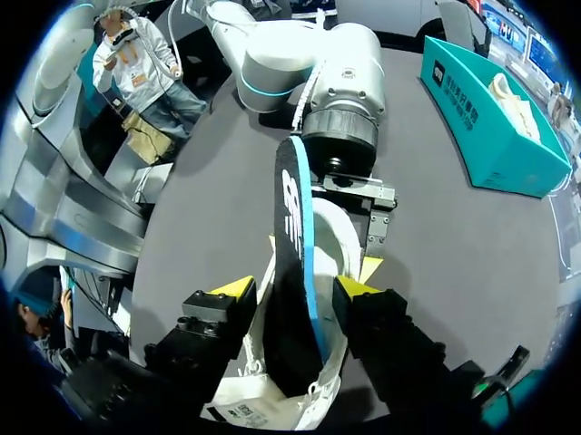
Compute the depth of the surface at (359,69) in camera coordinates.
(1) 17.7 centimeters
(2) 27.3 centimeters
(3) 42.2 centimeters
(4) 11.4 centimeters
(1)
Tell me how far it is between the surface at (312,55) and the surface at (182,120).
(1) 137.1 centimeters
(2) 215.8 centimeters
(1)
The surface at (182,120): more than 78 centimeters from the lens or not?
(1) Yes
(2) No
(1)
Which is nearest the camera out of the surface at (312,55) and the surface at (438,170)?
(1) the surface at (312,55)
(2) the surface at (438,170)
(1)
